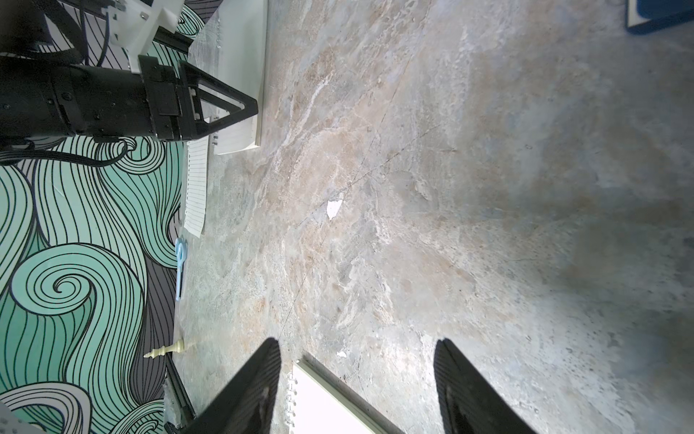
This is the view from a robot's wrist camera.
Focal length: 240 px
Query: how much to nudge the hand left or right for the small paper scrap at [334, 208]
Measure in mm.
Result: left 17 mm
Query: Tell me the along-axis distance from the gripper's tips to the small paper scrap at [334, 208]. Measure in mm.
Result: 127 mm
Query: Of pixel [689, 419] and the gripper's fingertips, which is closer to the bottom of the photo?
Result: pixel [689, 419]
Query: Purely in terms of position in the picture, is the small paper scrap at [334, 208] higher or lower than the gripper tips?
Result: higher
